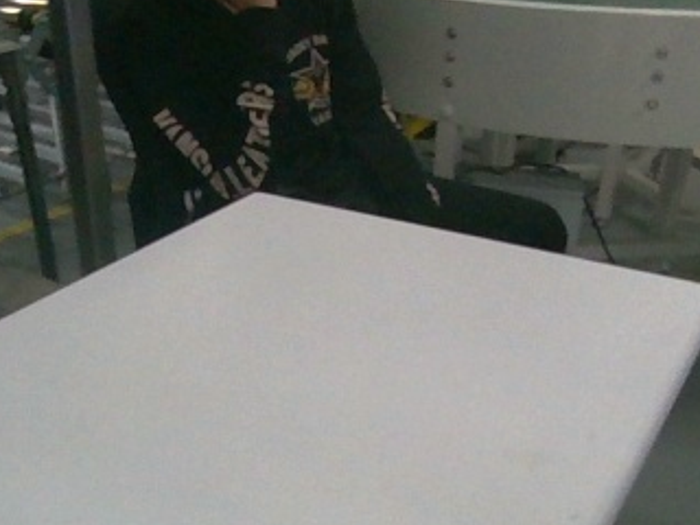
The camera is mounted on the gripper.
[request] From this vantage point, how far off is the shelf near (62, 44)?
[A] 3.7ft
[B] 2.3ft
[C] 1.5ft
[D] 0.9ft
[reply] [A] 3.7ft
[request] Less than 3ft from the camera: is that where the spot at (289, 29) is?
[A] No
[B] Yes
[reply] [A] No
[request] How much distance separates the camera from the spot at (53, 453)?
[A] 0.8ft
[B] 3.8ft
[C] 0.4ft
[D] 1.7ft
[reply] [D] 1.7ft
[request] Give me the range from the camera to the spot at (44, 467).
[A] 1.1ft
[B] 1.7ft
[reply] [B] 1.7ft
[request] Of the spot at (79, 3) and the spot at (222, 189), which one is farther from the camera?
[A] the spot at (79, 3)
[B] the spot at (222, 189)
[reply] [B] the spot at (222, 189)
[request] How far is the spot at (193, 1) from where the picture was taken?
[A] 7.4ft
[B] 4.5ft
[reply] [B] 4.5ft
